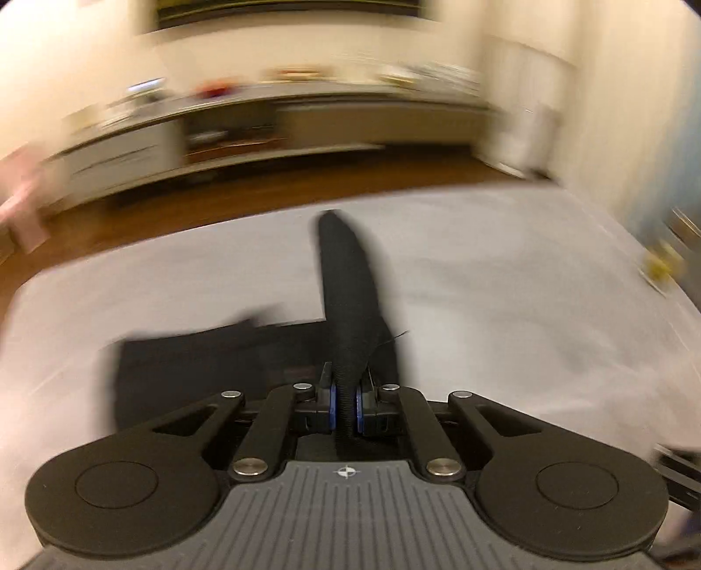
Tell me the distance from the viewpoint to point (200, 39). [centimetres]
107.1 cm
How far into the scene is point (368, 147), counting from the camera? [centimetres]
143.5 cm
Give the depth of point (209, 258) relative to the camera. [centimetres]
39.9 cm
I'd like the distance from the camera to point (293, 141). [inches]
52.0 in
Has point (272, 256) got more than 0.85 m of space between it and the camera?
nope
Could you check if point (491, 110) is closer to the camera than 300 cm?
yep
